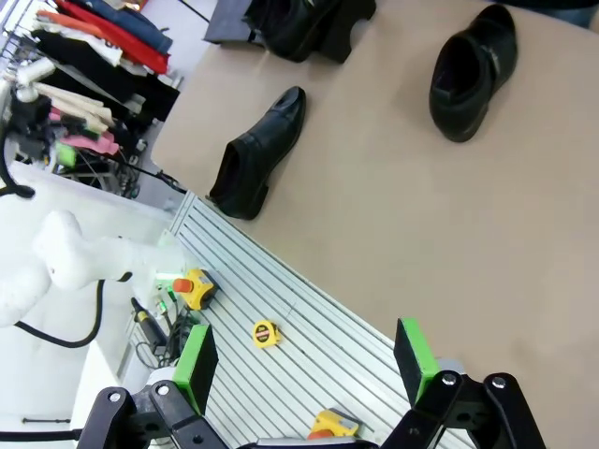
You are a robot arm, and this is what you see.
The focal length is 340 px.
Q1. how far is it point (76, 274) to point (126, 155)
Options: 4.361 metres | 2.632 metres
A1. 2.632 metres

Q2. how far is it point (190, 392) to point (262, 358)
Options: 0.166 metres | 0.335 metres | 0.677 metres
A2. 0.677 metres

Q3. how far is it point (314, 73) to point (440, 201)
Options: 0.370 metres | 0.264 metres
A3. 0.370 metres

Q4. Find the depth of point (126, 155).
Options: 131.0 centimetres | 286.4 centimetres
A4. 286.4 centimetres

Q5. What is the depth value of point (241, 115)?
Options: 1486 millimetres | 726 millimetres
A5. 726 millimetres

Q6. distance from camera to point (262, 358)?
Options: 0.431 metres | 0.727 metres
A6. 0.727 metres

